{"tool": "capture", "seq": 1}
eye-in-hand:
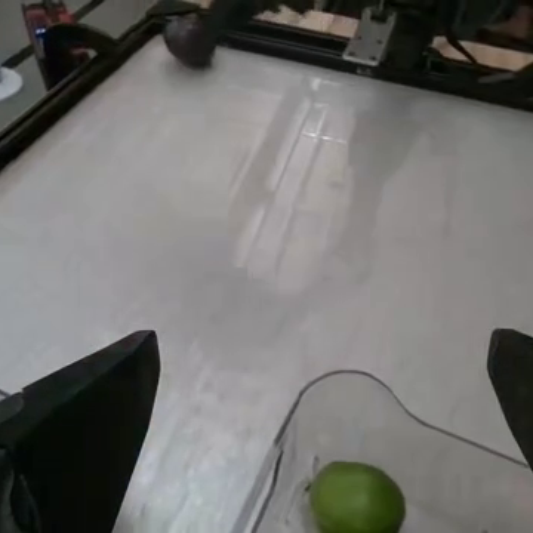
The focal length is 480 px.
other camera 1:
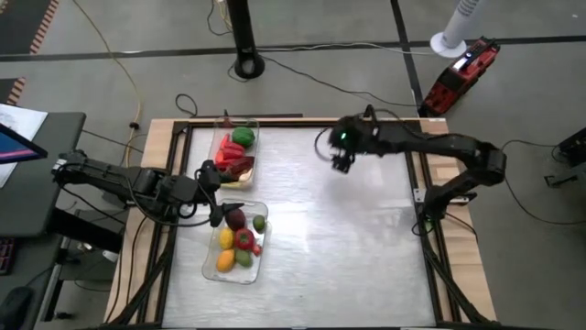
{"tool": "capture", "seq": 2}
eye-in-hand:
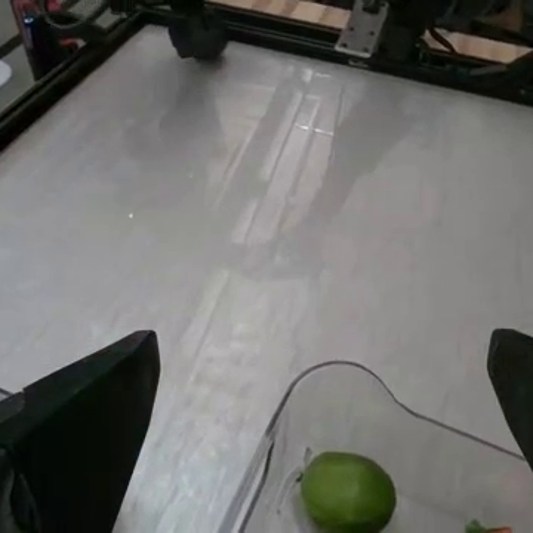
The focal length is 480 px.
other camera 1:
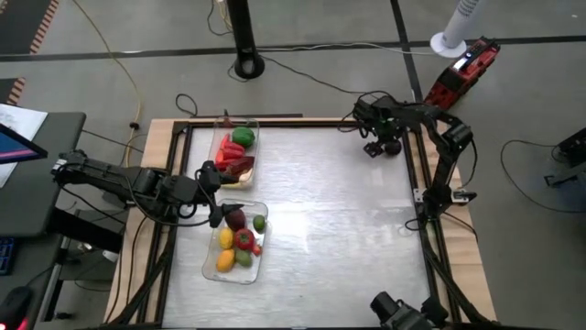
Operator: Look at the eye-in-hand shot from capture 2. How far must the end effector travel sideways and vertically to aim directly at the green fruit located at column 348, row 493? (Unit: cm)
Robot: Correction is 2.6 centimeters to the right and 14.2 centimeters down.
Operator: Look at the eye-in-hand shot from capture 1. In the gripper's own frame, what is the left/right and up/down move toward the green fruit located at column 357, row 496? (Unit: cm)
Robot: Jog 3.1 centimeters to the right and 14.4 centimeters down.
